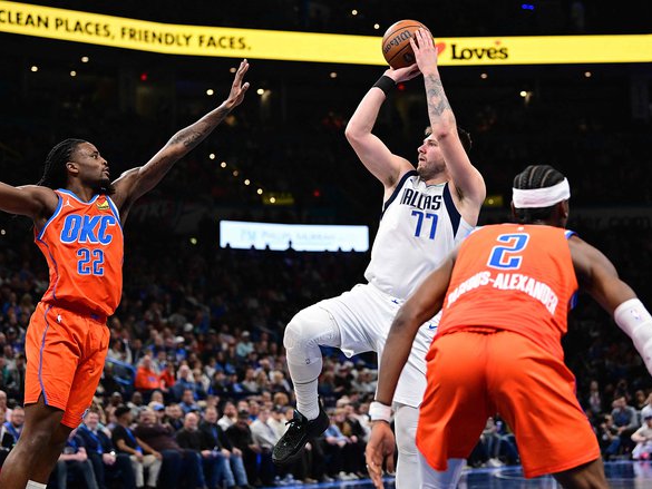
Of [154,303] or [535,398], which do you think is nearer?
[535,398]

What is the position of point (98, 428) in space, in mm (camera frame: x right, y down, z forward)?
(-3040, 2459, 13545)

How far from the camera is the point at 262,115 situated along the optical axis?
33974 mm

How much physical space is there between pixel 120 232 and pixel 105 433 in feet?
24.9

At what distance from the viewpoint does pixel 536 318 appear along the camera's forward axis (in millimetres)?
4102

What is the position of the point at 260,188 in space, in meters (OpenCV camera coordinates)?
(-1.92, -1.63, 29.66)

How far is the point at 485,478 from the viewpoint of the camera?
15793 mm

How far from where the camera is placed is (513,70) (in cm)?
3002

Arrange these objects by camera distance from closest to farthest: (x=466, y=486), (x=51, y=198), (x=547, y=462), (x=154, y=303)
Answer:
(x=547, y=462)
(x=51, y=198)
(x=466, y=486)
(x=154, y=303)

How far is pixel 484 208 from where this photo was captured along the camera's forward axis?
30.0m

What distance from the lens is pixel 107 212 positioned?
21.5ft

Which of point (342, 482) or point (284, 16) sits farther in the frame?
point (284, 16)

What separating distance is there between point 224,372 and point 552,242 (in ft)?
49.5

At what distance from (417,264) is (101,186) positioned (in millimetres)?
2131

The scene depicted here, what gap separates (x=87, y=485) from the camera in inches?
511

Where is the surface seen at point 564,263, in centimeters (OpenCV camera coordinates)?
(98, 8, 418)

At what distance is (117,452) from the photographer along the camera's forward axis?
13.7 meters

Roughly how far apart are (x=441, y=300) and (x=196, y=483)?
10798 mm

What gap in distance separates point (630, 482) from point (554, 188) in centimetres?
1010

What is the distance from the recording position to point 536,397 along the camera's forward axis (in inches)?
156

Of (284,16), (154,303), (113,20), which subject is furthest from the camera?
(284,16)

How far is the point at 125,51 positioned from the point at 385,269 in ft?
68.6

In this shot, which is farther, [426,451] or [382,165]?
[382,165]
